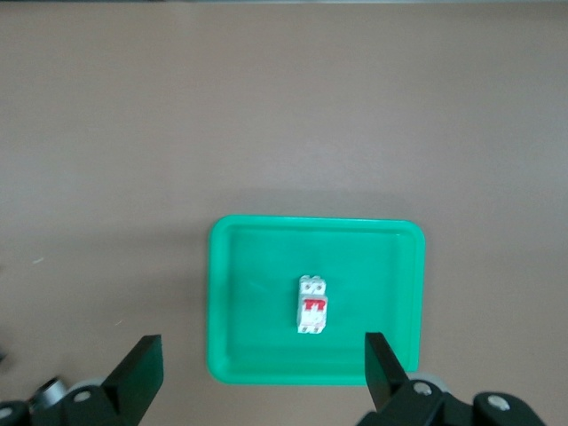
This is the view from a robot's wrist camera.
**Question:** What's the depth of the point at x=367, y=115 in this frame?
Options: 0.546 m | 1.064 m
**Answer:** 0.546 m

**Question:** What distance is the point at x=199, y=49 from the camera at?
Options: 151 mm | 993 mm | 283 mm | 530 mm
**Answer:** 530 mm

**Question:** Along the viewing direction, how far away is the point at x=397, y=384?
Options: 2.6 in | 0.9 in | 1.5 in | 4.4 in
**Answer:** 4.4 in

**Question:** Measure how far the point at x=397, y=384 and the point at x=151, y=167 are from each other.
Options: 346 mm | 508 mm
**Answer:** 508 mm

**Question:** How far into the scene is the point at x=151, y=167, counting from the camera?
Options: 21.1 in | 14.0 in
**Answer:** 21.1 in

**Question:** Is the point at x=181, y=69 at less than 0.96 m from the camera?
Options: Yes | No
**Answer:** Yes

